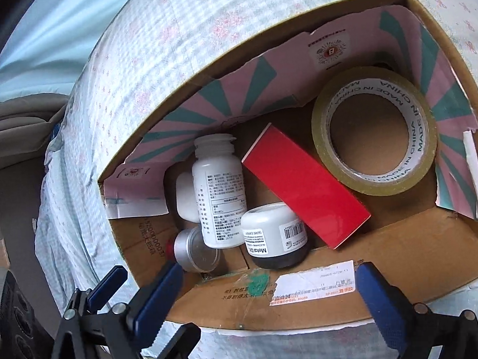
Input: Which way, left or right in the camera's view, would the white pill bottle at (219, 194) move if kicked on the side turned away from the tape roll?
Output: Right.
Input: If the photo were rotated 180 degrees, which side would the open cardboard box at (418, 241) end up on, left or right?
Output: Left.
